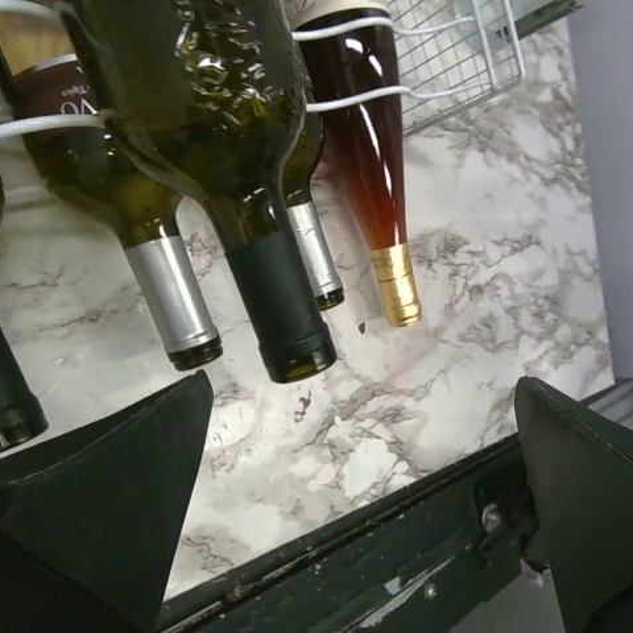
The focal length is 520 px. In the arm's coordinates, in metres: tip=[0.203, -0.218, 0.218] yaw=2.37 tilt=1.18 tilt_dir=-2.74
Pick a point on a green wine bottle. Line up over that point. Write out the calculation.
Green wine bottle: pixel (1, 416)
Spot straight below the gripper: (129, 394)
Offset right in the image ~ -0.067 m
Offset up in the image ~ -0.010 m
Image right, in the arm's axes = (cos(yaw), sin(yaw)) = (cos(2.37), sin(2.37)) = (-0.717, 0.697)
Image up, in the arm's axes = (-sin(yaw), cos(yaw)) = (-0.697, -0.717)
Move = offset right * image right + offset up * image up = -0.067 * (-0.717, 0.697) + (-0.010) * (-0.697, -0.717) = (0.055, -0.040) m
Goal = tip + move = (0.203, -0.218) + (0.055, -0.040) = (0.258, -0.258) m
Length of the move = sqrt(0.055**2 + (-0.040)**2) = 0.068 m
Lined up before moving (within 0.02 m)? 0.068 >= 0.02, so no
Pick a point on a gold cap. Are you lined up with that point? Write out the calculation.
Gold cap: pixel (391, 263)
Spot straight below the gripper: (129, 394)
Offset right in the image ~ 0.164 m
Offset up in the image ~ 0.100 m
Image right, in the arm's axes = (cos(yaw), sin(yaw)) = (cos(2.37), sin(2.37)) = (-0.717, 0.697)
Image up, in the arm's axes = (-sin(yaw), cos(yaw)) = (-0.697, -0.717)
Move = offset right * image right + offset up * image up = 0.164 * (-0.717, 0.697) + 0.100 * (-0.697, -0.717) = (-0.187, 0.043) m
Goal = tip + move = (0.203, -0.218) + (-0.187, 0.043) = (0.016, -0.175) m
Length of the move = sqrt((-0.187)**2 + 0.043**2) = 0.192 m
Lined up (within 0.02 m)? 0.192 >= 0.02, so no
